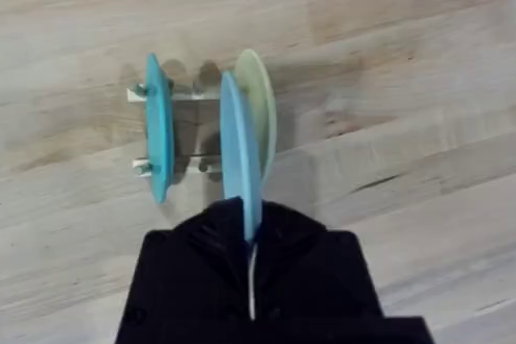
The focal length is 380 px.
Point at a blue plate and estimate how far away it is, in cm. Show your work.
Location: (158, 92)
Edges: (156, 59), (163, 200)
Size in pixels = √((163 - 156)² + (200 - 59)²) = 141 px
Real size ≈ 10.0 cm
Distance = focal length × real size / size in pixels = 380 × 10.0 / 141 = 27.0 cm
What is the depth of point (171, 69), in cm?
35.6
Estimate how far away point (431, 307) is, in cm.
41.6
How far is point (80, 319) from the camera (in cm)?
36.7
